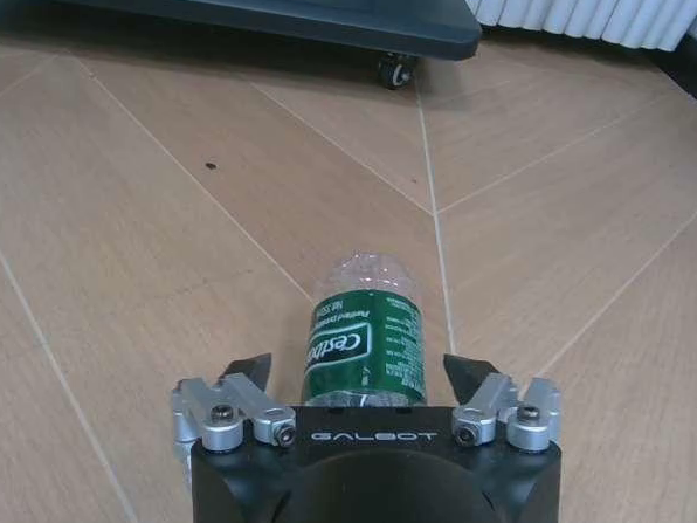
<question>Please determine how far apart point [392, 77] and the green label seen at [364, 343] are. (Unit: cm) Reply in plain English.</question>
<answer>roughly 41.4 cm</answer>
<question>Depth-wise, the green label seen at [364, 343] or point [149, 124]: which comes first? Reply in plain English.</question>
<answer>I'd say the green label seen at [364, 343].</answer>
<question>Point [1, 52] vs point [253, 156]: is the first one nearer the camera? Write 1 for yes and 0 for no.</question>
<answer>0</answer>
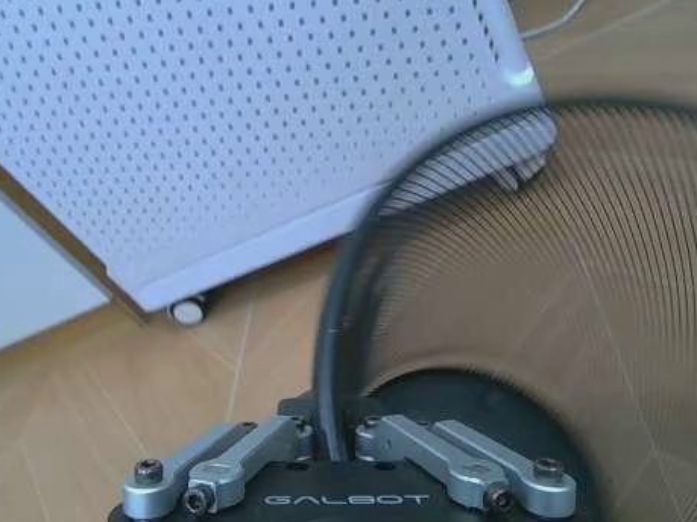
<question>Please determine how far apart point [196, 334] and point [37, 431] are. (Unit: cm) Reply in plain English.</question>
<answer>roughly 27.5 cm</answer>
<question>Depth-wise, point [366, 160] or point [37, 431]: which comes first? Reply in plain English.</question>
<answer>I'd say point [366, 160].</answer>
<question>Point [350, 72] vs point [289, 231]: is the first one nearer the camera? Write 1 for yes and 0 for no.</question>
<answer>1</answer>
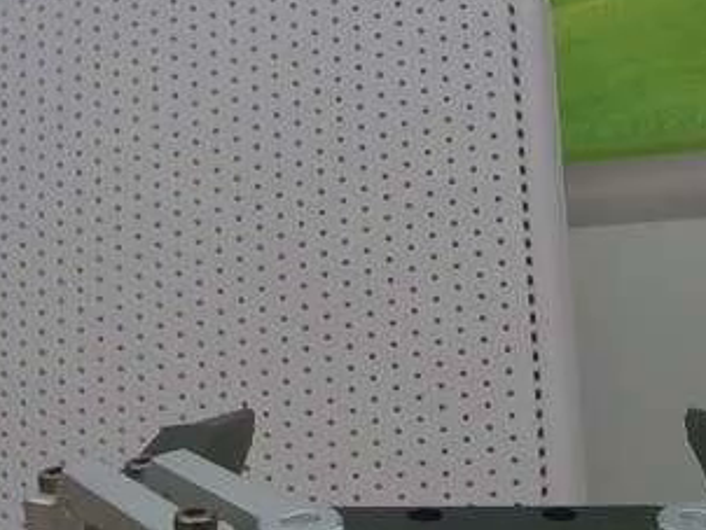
<question>Please determine how far apart point [321, 173] and the white perforated appliance seen at [237, 225] are. (Unit: cm) Reply in plain English.</question>
<answer>roughly 7.8 cm</answer>
<question>Depth-wise, the white perforated appliance seen at [237, 225] or point [623, 451]: which comes first? Reply in plain English.</question>
<answer>I'd say the white perforated appliance seen at [237, 225].</answer>
